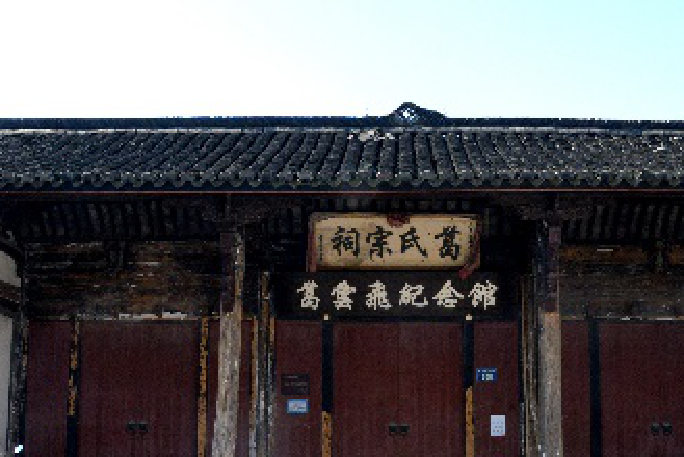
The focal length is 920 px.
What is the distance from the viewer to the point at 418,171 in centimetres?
863

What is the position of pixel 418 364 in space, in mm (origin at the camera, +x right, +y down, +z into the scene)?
(880, 1556, 10364)

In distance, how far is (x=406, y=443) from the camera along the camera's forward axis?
33.5 ft

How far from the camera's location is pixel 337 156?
966 centimetres

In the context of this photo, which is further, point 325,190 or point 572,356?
point 572,356

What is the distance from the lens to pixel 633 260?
408 inches

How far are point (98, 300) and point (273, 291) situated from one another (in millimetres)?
2036

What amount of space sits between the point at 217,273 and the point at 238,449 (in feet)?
6.68

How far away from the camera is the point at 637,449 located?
9.95 meters

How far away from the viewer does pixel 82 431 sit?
10576mm

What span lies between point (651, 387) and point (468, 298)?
2.34 metres

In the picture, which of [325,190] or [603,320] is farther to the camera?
[603,320]

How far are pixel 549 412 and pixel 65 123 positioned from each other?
681 cm

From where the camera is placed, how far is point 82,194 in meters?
8.74

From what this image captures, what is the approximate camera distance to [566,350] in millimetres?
10165

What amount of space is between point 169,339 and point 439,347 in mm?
3116

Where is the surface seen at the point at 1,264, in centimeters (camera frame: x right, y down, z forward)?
(-380, 42, 1059)

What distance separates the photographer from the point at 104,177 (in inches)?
334

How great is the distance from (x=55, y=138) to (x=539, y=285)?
5.89m

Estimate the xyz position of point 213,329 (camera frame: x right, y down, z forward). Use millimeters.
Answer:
(-1477, 1167, 10638)

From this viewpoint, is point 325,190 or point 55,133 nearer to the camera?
point 325,190
